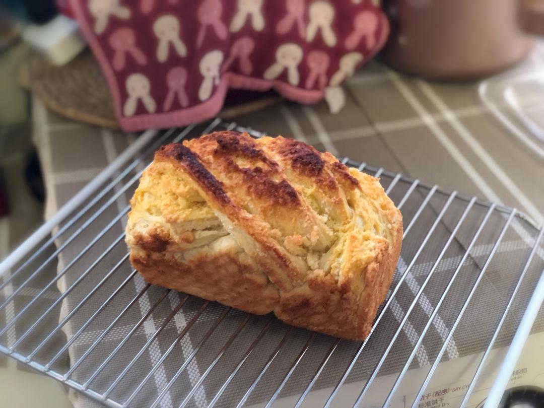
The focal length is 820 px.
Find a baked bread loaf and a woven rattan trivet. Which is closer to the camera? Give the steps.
Baked bread loaf: at (267, 231), depth ~ 52.2 cm
Woven rattan trivet: at (95, 95), depth ~ 76.6 cm
Comparison: 52.2 < 76.6
Closer to the camera: baked bread loaf
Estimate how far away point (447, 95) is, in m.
0.806
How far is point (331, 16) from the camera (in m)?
0.750
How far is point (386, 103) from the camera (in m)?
0.796
